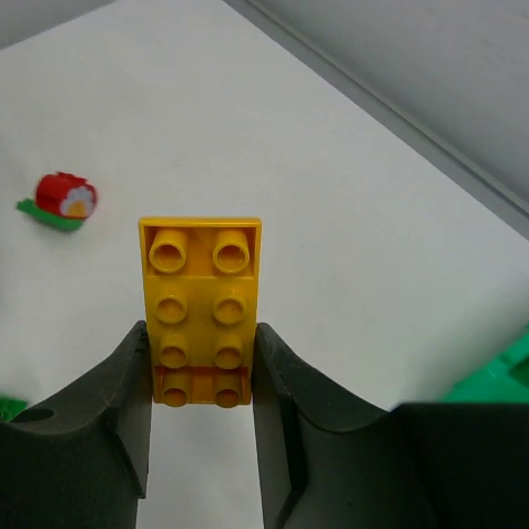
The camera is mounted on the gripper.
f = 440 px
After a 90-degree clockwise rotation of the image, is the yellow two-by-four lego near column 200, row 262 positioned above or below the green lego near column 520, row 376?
above

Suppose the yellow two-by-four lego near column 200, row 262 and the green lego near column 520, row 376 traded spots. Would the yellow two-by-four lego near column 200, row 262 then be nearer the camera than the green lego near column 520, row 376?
no

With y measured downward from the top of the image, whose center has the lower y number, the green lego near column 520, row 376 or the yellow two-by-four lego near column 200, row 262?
the yellow two-by-four lego

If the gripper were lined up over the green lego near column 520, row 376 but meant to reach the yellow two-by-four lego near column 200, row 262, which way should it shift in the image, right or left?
left

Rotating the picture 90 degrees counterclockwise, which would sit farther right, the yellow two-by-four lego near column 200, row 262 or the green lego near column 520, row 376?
the green lego

